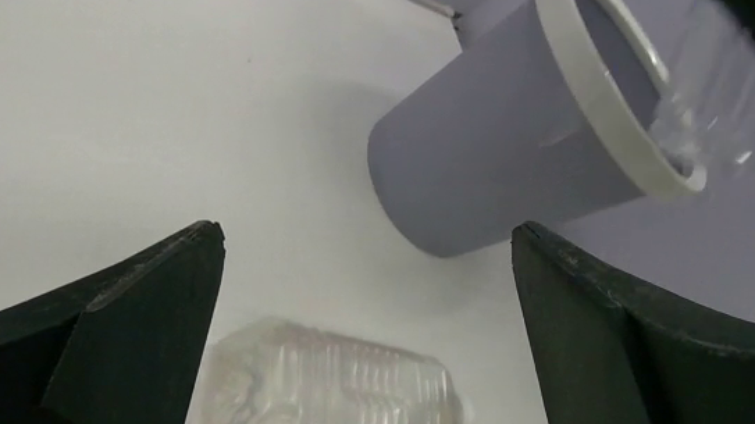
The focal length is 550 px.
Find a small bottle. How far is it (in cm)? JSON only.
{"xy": [296, 392], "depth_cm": 33.2}
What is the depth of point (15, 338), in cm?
7.0
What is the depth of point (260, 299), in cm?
42.8
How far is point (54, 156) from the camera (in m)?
0.359
